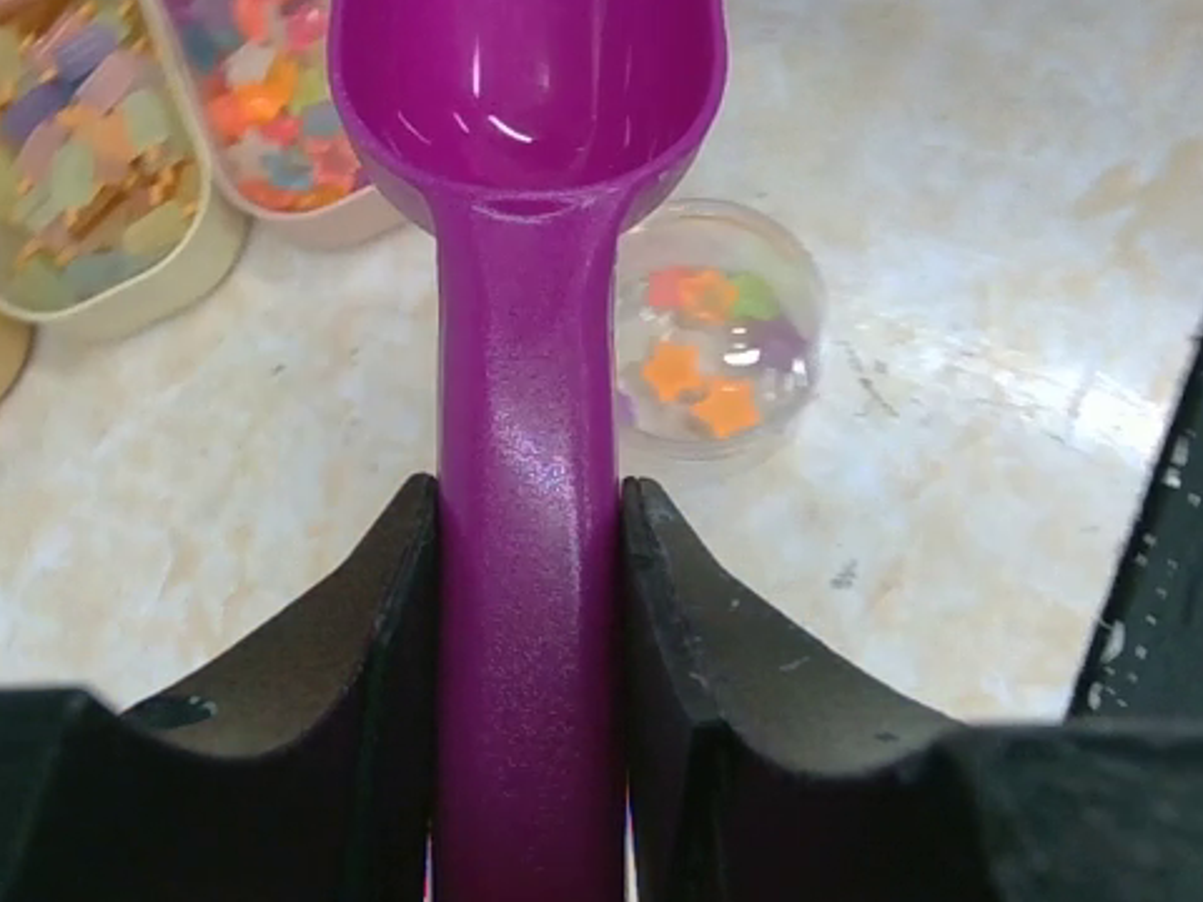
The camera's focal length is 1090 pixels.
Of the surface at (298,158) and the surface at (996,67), the surface at (996,67) is lower.
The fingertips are 9.4 inches off the table.
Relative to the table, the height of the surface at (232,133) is 1.2 inches.
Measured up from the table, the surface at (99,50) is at 1.1 inches.
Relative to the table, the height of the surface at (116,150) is 1.1 inches.
